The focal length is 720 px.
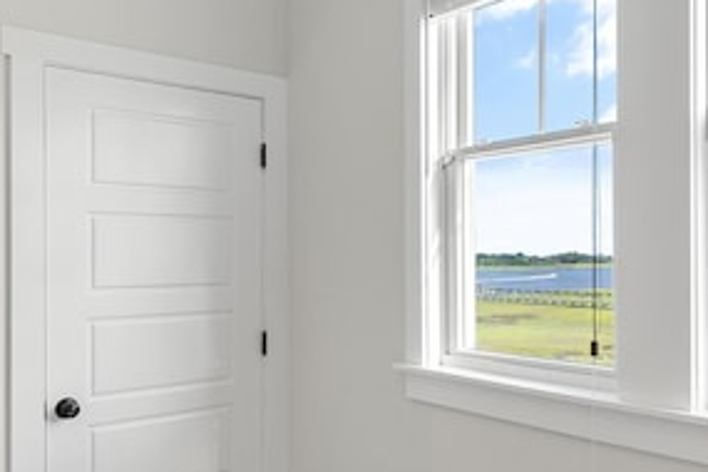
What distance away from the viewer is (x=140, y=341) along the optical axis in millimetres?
2631

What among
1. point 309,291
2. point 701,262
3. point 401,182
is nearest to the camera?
point 701,262

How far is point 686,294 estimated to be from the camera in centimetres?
151

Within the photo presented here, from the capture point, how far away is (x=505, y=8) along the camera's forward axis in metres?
2.15

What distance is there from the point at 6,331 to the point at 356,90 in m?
1.35

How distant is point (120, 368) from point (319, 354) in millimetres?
674

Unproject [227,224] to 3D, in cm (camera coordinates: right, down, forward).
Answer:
(-45, -4, 282)

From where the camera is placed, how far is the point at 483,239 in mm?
2219

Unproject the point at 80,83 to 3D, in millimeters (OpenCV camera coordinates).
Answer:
(-861, -492, 2542)

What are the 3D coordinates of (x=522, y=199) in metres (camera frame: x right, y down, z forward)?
(0.51, -0.11, 2.08)

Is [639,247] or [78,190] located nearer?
[639,247]

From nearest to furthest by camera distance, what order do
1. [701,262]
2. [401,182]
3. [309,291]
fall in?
1. [701,262]
2. [401,182]
3. [309,291]

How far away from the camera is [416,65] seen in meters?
2.29

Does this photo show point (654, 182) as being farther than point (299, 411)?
No

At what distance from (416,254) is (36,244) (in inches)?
46.7

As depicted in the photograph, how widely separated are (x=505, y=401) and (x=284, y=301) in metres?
1.20

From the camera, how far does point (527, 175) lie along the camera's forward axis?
2.06 metres

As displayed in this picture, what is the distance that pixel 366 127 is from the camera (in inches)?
99.1

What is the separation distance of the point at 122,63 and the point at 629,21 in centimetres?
171

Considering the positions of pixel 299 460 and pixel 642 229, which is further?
pixel 299 460

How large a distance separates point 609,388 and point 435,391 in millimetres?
583

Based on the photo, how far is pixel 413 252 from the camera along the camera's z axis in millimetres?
2287

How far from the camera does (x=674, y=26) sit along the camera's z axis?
5.07ft
